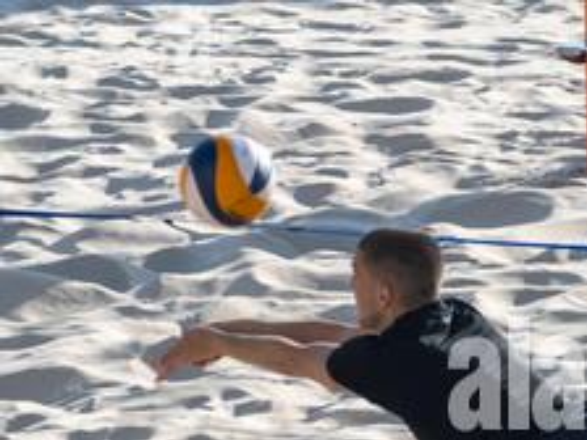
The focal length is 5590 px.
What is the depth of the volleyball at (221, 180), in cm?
1246.4
